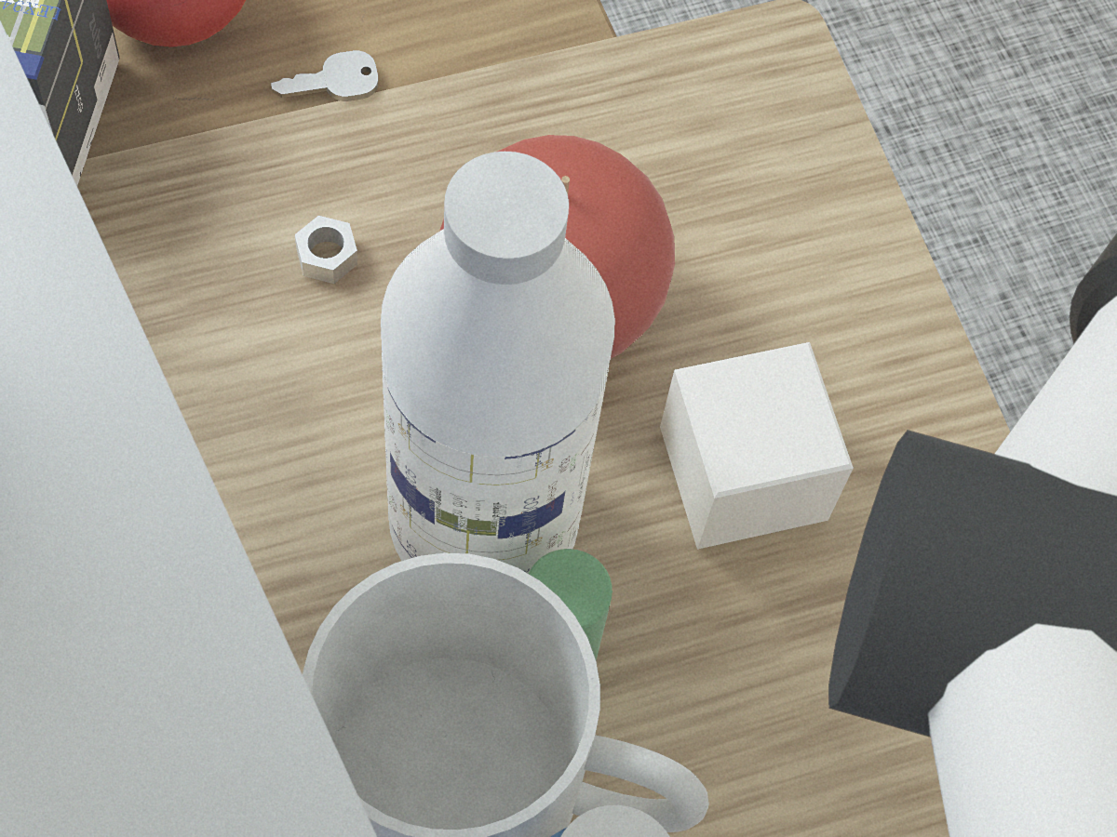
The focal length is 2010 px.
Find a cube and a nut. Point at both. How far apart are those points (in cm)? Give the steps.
Cube: at (754, 445), depth ~ 62.8 cm
Nut: at (321, 234), depth ~ 69.7 cm
Gap in the image plane ~ 16.1 cm
Depth gap = 69.7 - 62.8 = 6.9 cm
Straight-line distance = sqrt(gap in the image plane**2 + depth gap**2) = sqrt(16.1**2 + 6.9**2) = 17.5 cm
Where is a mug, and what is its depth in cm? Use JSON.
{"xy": [475, 707], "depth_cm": 62.9}
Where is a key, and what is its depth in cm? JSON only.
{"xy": [335, 78], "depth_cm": 72.7}
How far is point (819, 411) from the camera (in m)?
0.635
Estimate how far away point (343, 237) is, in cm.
69.1
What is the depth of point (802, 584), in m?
0.658
